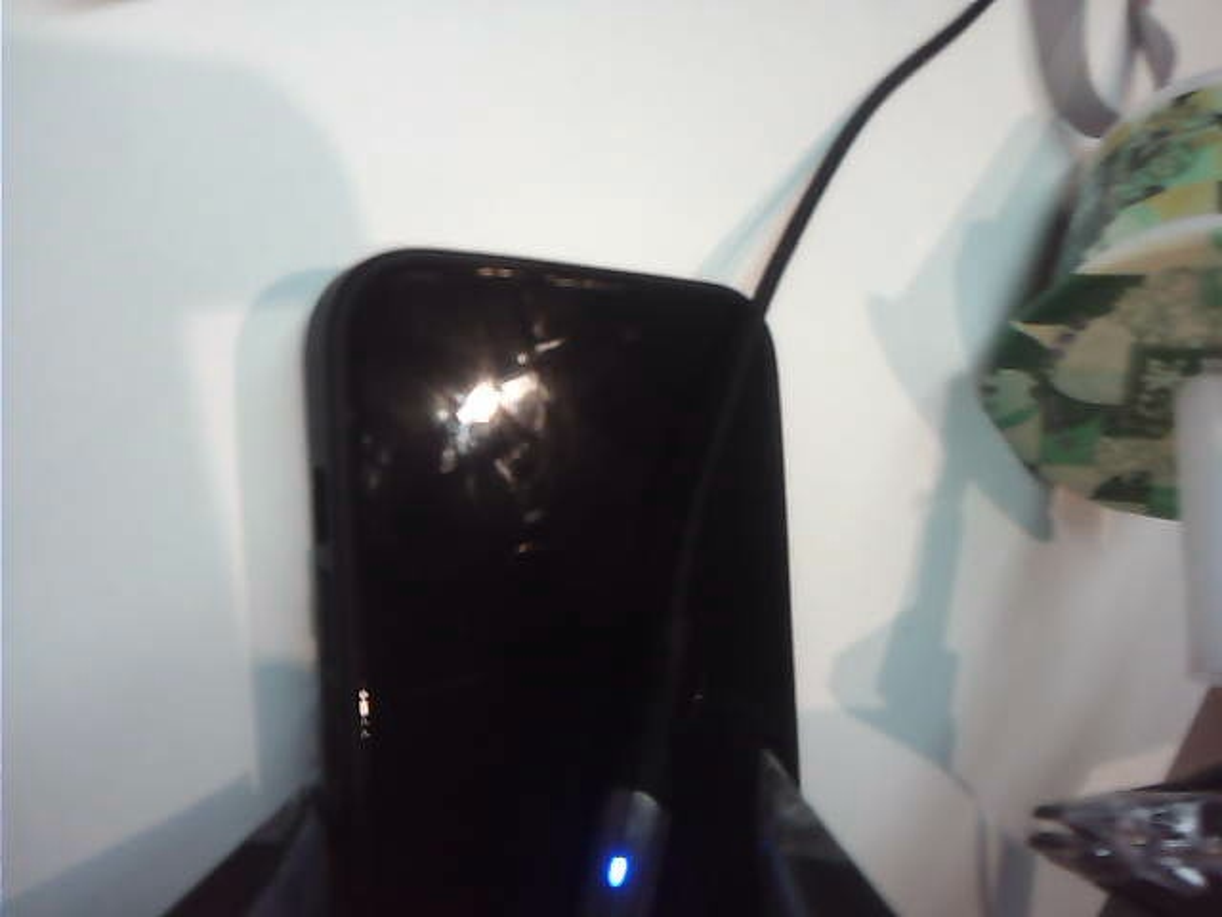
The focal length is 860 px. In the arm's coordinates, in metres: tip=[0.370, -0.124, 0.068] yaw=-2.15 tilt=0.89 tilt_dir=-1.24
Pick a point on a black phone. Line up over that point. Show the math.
Black phone: at (516, 411)
Spot straight below the gripper: (456, 774)
Offset right in the image ≈ 0.004 m
Offset up in the image ≈ 0.047 m
Image right, in the arm's axes = (cos(yaw), sin(yaw)) = (cos(-2.15), sin(-2.15)) = (-0.547, -0.837)
Image up, in the arm's axes = (-sin(yaw), cos(yaw)) = (0.837, -0.547)
Move = offset right × image right + offset up × image up = 0.004 × (-0.547, -0.837) + 0.047 × (0.837, -0.547) = (0.037, -0.029) m
New position = tip + move = (0.370, -0.124) + (0.037, -0.029) = (0.407, -0.153) m
Distance to move = √(0.037² + (-0.029)²) = 0.047 m
Lined up already (within 0.02 m)? 0.047 ≥ 0.02, so no
